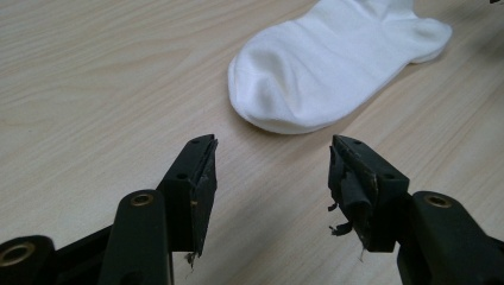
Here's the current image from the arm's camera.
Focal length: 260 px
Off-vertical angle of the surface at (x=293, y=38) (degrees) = 80
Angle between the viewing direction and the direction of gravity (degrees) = 30
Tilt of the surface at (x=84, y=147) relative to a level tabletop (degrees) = 0
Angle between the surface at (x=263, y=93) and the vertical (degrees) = 54
